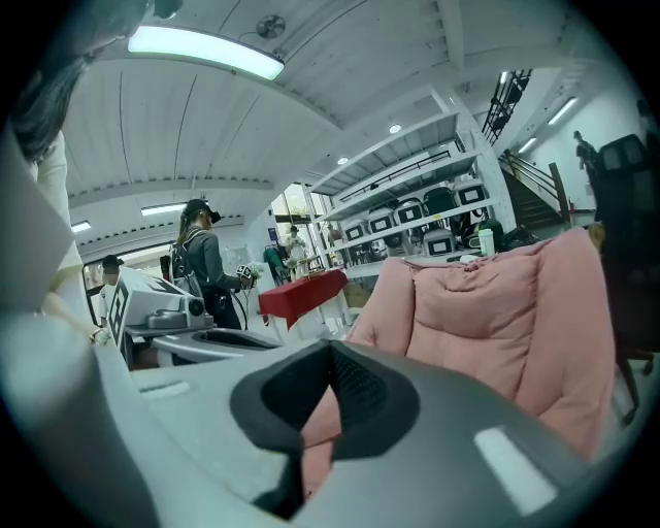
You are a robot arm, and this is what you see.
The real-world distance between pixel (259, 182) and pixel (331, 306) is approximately 300 cm.
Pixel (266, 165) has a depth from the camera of 255 cm.
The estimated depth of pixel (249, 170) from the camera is 250 cm.
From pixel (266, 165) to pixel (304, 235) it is 284 cm.
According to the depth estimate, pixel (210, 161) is 184 cm from the camera.
